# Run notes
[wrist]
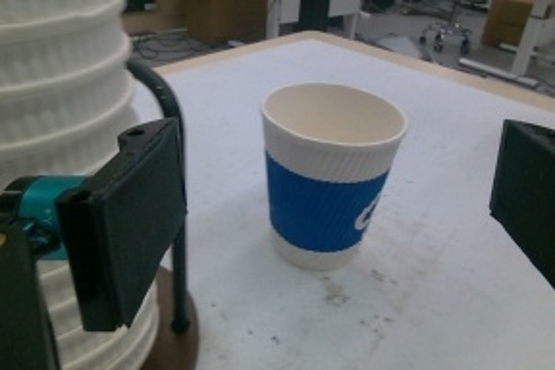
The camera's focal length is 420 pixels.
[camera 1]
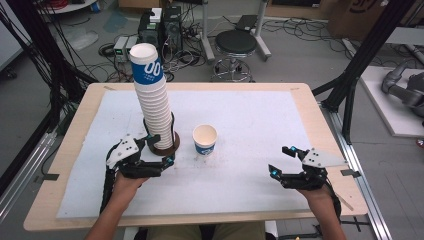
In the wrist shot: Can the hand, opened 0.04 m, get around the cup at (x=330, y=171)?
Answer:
No.
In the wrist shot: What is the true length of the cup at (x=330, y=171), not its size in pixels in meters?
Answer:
That's around 0.106 m.
